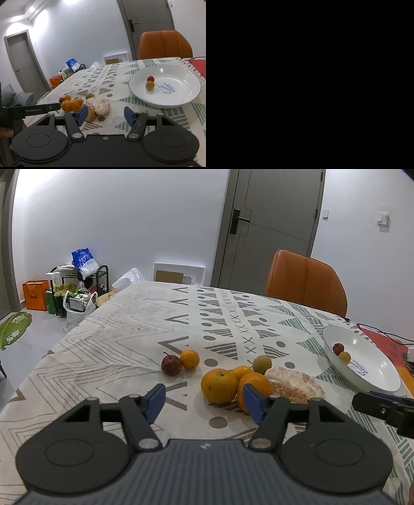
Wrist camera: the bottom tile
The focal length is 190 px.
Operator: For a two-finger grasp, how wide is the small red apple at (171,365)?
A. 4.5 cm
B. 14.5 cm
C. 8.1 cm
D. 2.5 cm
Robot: D
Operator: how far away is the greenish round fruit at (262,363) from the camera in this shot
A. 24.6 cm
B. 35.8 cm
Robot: A
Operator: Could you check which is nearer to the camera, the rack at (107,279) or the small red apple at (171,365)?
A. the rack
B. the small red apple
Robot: B
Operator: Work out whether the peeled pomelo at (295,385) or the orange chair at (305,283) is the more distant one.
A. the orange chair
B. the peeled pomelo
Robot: A
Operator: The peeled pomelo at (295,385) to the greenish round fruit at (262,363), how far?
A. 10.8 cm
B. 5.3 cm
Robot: B
